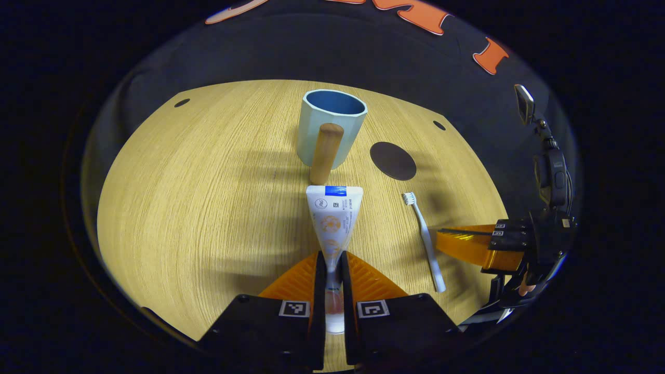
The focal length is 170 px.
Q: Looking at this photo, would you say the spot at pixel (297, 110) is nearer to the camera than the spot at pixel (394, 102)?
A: Yes.
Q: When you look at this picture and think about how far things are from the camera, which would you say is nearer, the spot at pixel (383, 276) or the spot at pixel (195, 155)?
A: The spot at pixel (383, 276).
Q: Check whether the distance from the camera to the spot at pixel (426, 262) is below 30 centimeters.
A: Yes.
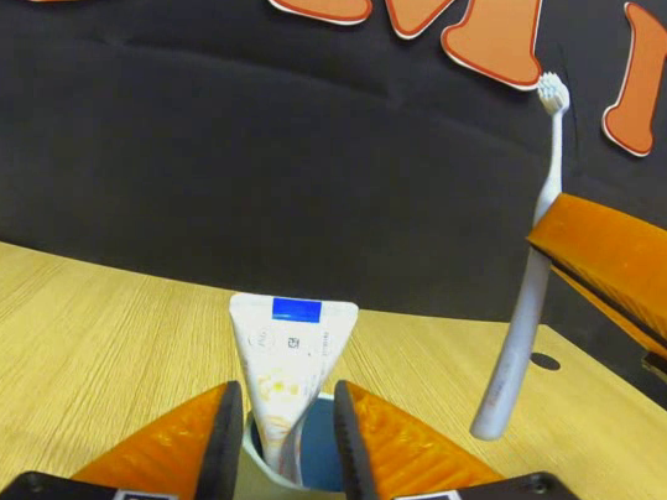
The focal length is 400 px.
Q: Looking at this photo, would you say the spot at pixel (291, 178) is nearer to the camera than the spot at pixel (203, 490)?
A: No.
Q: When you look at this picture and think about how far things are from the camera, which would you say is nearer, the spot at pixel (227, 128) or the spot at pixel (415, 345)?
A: The spot at pixel (227, 128).
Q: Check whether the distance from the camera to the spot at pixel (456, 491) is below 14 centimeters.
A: Yes.
